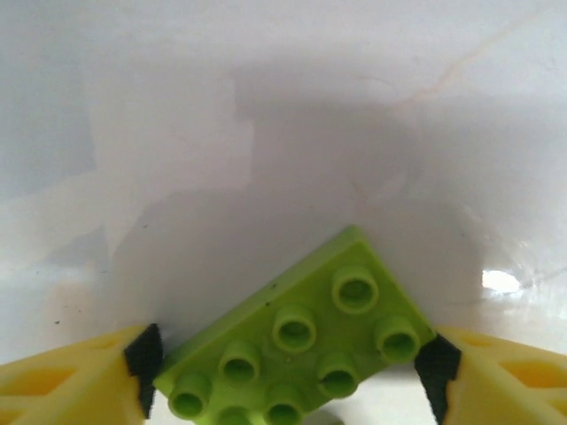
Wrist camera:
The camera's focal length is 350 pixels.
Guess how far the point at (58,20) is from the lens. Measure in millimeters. 70
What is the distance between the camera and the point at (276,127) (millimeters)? 75
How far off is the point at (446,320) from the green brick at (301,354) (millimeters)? 38
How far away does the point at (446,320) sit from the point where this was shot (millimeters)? 87
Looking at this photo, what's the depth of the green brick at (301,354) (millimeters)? 81
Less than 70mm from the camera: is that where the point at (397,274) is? No
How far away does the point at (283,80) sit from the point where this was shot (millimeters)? 72
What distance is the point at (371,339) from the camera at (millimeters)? 80
